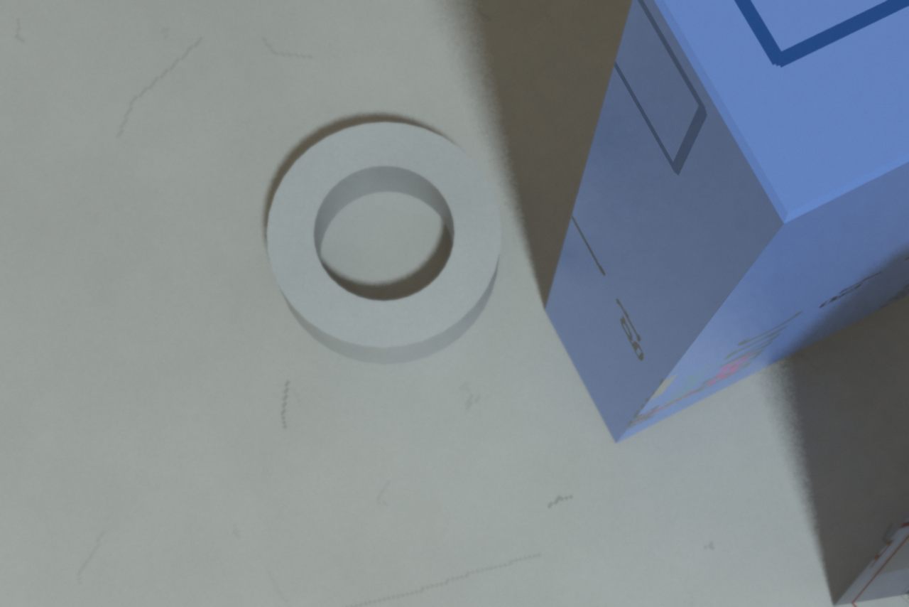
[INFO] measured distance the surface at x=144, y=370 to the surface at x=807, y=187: 210 millimeters.
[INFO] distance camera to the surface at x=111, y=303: 353 millimeters.
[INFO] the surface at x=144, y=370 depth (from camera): 350 millimeters.
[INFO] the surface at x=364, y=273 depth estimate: 356 millimeters.
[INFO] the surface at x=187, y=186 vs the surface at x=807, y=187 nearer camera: The surface at x=807, y=187.
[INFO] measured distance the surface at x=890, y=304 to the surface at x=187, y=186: 171 millimeters.
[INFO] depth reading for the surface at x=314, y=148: 343 millimeters.
